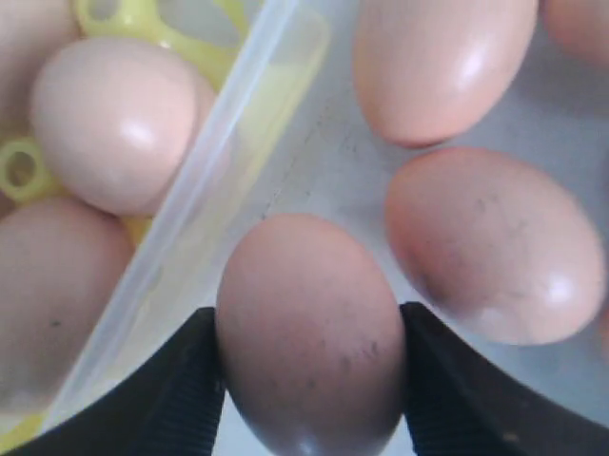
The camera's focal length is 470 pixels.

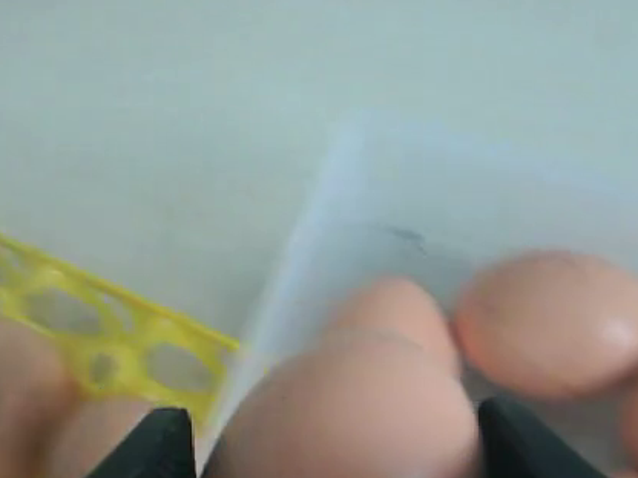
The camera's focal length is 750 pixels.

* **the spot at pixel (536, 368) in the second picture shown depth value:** 207 millimetres
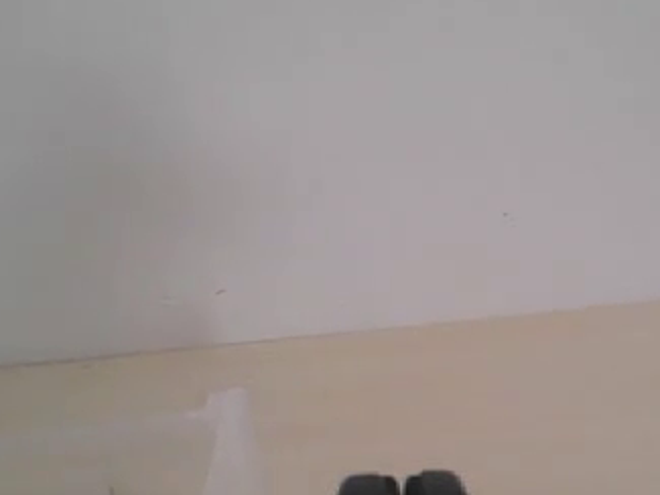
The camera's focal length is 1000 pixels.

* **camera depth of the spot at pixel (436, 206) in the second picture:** 272 millimetres
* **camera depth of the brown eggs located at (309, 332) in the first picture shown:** 93 millimetres
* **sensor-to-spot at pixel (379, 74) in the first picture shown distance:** 119 millimetres
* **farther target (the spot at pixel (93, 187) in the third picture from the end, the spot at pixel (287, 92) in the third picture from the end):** The spot at pixel (287, 92) in the third picture from the end
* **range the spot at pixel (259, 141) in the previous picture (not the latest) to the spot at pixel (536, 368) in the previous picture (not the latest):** 143 millimetres
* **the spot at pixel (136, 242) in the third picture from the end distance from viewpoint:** 129 millimetres
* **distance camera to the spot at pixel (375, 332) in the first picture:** 95 millimetres
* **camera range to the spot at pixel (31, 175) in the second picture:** 312 millimetres
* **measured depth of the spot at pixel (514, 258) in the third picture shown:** 691 millimetres
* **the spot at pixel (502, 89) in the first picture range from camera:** 120 millimetres
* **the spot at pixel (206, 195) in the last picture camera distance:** 675 millimetres
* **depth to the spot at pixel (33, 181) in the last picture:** 674 millimetres
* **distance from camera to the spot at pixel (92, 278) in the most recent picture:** 708 millimetres
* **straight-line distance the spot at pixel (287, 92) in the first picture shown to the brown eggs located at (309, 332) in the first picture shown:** 96 millimetres
